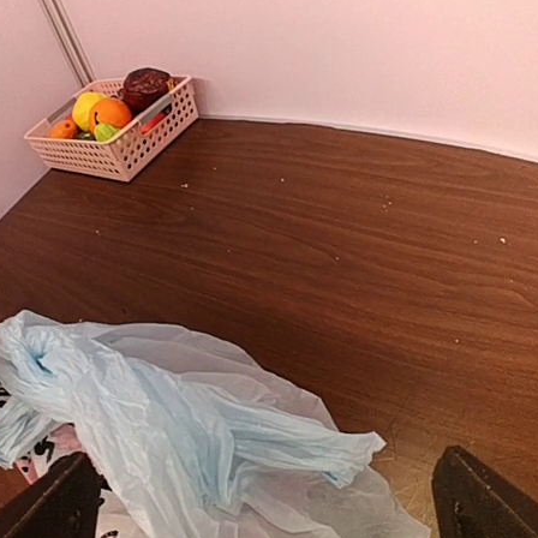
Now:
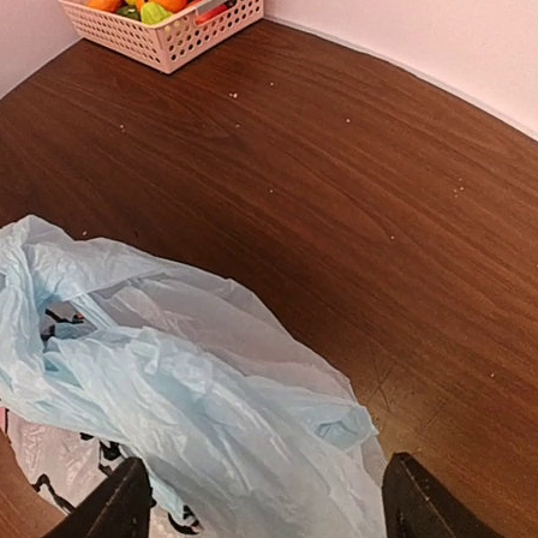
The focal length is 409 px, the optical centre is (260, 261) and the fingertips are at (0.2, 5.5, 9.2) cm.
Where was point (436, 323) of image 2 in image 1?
[392, 314]
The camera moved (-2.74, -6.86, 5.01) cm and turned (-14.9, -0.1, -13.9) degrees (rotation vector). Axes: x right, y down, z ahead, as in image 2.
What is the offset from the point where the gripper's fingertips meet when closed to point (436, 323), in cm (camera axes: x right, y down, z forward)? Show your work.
In image 1: (392, 314)
Lens distortion: significant, but it mostly cancels in the depth
With the camera's turn undone = (392, 314) rotated by (14.9, 0.1, 13.9) degrees = (388, 238)
Parallax in y = 238 - 323 = -85 px
Pixels from centre = 238 - 261 = -23 px
Depth = (focal length * move down - pixels from centre * move ahead) / parallax = (409 * (-6.86) - (-23) * 5.01) / (-85) = (-2805.74 - (-115.23)) / (-85) = -2690.51 / (-85) = 31.7 cm
Right of the camera ~ 14.8 cm
Down from the camera ~ 5.2 cm
From the fingertips = (right, down, depth) - fingertips = (14.8, 5.2, 31.7) - (0.2, 5.5, 9.2) = (14.6, -0.3, 22.5) cm
Between the fingers? no
